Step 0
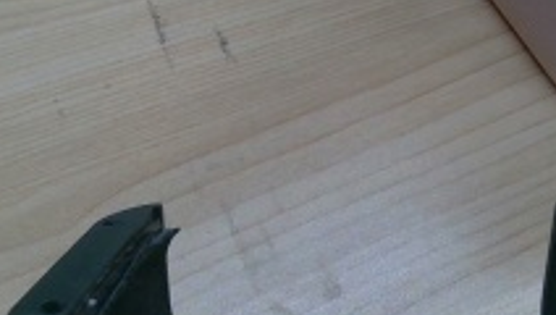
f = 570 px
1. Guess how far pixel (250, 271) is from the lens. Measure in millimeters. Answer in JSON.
{"answer_mm": 175}
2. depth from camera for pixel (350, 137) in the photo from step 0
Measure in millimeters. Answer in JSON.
{"answer_mm": 196}
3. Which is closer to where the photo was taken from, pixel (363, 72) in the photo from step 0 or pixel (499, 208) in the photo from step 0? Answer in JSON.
{"answer": "pixel (499, 208) in the photo from step 0"}
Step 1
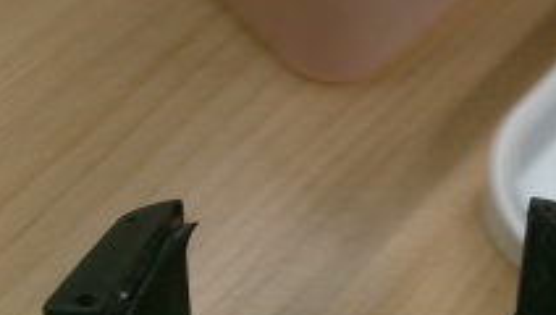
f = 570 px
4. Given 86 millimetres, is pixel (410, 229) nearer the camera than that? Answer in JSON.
{"answer": false}
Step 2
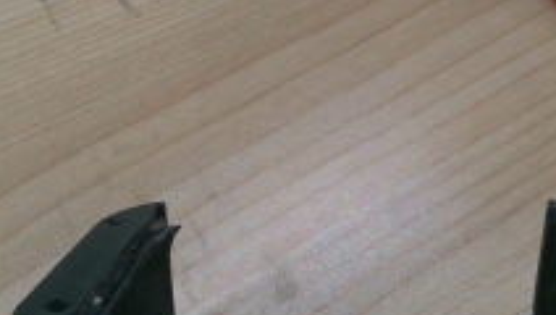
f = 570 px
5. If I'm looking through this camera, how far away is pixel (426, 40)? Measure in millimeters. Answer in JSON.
{"answer_mm": 168}
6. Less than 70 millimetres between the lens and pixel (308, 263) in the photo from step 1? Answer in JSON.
{"answer": false}
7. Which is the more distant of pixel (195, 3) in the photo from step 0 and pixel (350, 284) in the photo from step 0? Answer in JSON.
{"answer": "pixel (195, 3) in the photo from step 0"}
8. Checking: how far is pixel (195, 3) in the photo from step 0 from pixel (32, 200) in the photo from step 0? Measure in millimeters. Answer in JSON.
{"answer_mm": 97}
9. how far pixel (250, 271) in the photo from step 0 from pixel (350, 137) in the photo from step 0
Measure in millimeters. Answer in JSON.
{"answer_mm": 58}
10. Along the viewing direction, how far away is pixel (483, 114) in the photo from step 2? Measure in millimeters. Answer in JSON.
{"answer_mm": 157}
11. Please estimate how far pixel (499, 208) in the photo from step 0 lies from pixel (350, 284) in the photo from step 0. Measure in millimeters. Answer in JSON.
{"answer_mm": 55}
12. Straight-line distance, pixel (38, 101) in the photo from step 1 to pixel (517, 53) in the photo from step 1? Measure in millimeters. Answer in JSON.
{"answer_mm": 157}
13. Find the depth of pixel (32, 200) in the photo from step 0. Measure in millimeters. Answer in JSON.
{"answer_mm": 191}
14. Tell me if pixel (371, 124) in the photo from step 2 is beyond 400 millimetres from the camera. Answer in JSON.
{"answer": false}
